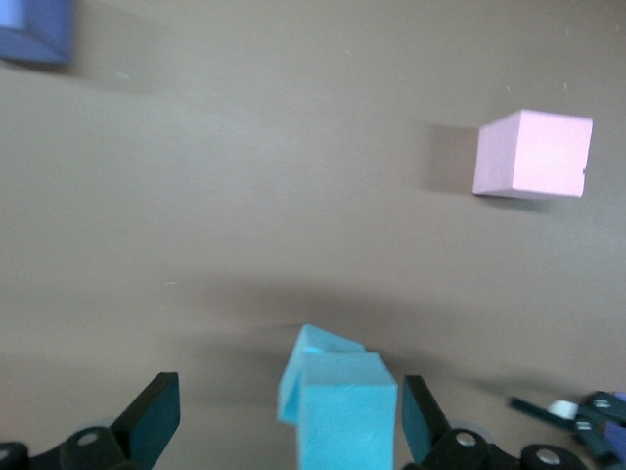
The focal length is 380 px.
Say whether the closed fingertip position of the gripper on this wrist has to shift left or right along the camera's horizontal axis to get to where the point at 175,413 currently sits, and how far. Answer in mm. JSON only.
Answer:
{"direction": "left", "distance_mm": 45}

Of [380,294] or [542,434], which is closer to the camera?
[380,294]

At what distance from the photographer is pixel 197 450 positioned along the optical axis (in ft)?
1.152

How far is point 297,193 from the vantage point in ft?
1.105

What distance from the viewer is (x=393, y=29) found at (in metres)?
0.331

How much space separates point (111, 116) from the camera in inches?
12.50

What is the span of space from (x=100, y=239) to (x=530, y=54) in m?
0.418

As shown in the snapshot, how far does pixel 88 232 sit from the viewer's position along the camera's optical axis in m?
0.325

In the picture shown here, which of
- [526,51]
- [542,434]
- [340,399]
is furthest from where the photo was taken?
[542,434]

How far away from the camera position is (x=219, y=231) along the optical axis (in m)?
0.334

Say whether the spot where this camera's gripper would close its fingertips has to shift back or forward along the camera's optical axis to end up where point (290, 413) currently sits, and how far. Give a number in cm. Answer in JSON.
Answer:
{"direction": "forward", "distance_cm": 12.4}

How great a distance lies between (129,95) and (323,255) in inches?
8.43

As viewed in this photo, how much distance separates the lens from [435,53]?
1.100ft

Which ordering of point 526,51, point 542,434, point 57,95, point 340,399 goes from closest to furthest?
point 340,399
point 57,95
point 526,51
point 542,434

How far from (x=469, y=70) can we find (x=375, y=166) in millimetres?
122

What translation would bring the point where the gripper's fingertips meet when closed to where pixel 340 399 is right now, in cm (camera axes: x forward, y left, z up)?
(6.4, -2.5, -3.5)

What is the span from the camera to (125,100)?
1.041 feet

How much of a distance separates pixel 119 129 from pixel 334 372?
0.263 m

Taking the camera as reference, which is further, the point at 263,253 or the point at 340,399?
the point at 263,253

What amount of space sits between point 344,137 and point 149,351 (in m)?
0.259

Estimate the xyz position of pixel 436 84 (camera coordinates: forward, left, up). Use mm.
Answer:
(338, -108, 138)

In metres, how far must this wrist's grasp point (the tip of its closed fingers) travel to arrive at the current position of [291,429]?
0.225

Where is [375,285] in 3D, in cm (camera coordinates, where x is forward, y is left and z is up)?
(35.0, -5.4, -4.3)

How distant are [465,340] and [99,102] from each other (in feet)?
1.282

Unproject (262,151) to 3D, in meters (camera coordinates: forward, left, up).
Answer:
(0.331, 0.047, 0.077)

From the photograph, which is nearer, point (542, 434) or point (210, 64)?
point (210, 64)

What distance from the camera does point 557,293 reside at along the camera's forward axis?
365 millimetres
